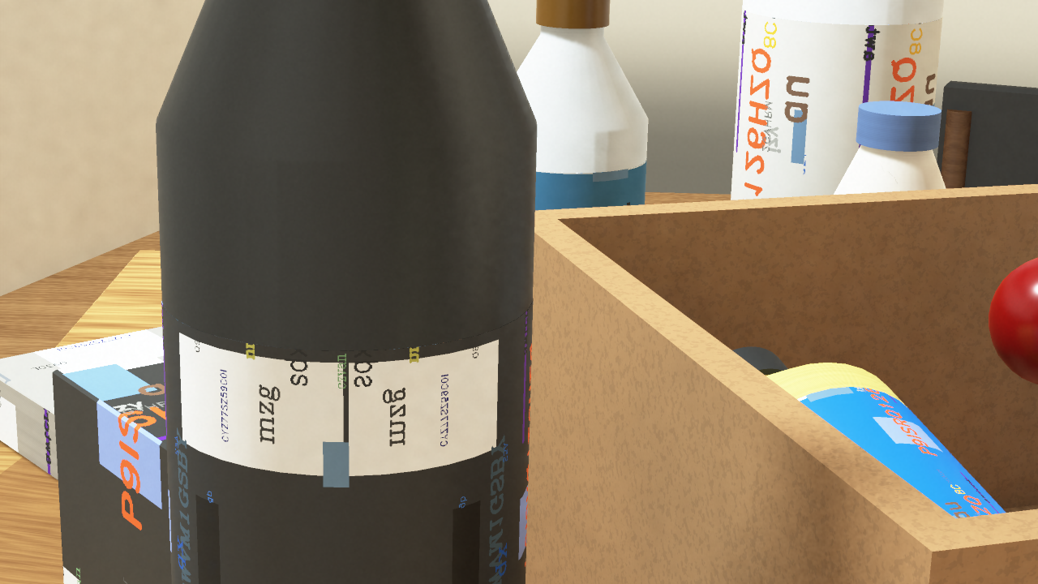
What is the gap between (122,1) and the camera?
4304 millimetres

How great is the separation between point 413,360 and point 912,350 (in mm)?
313

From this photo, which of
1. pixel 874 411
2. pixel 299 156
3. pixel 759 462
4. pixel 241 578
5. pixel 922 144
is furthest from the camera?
pixel 922 144

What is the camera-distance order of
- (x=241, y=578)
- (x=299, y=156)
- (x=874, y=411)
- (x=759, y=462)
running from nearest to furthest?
(x=299, y=156)
(x=241, y=578)
(x=759, y=462)
(x=874, y=411)

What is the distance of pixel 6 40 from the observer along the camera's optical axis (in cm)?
390.2

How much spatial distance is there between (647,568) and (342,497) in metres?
0.144

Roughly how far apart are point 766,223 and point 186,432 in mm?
272

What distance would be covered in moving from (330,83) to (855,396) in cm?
20.0

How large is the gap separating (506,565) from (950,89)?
1.723 m

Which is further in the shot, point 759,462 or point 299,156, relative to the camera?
point 759,462

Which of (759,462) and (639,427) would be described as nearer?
(759,462)

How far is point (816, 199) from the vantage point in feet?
1.901

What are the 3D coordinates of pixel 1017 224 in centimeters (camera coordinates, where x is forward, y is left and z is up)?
(59.8, -17.1, 2.3)

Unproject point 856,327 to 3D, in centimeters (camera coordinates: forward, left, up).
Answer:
(59.0, -11.4, -1.2)

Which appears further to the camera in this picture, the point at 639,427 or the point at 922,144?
the point at 922,144

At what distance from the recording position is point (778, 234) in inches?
22.50

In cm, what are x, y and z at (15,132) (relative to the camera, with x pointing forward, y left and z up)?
(397.3, 114.6, 36.2)

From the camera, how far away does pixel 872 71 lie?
745 mm

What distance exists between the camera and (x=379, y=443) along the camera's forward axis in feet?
1.086

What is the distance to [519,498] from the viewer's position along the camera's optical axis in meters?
0.361

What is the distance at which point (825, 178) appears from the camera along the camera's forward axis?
758 millimetres

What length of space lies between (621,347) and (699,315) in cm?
11.2

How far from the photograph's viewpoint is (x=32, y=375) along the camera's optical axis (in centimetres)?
67.1
